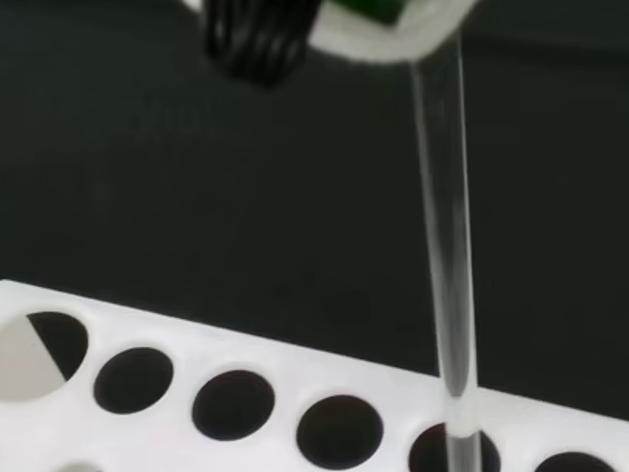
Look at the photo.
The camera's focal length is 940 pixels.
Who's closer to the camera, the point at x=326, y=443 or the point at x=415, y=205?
The point at x=326, y=443
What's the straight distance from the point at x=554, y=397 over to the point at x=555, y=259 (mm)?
61mm
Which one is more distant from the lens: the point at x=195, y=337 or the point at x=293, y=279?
The point at x=293, y=279
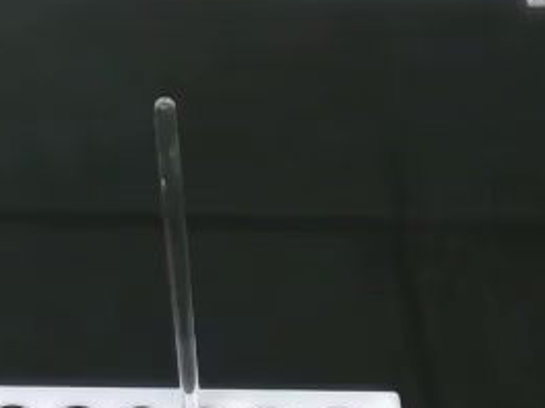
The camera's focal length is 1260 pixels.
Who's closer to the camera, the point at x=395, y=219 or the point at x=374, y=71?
The point at x=395, y=219
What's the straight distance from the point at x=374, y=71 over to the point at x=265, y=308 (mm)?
284mm
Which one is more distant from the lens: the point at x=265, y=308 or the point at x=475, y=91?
The point at x=475, y=91
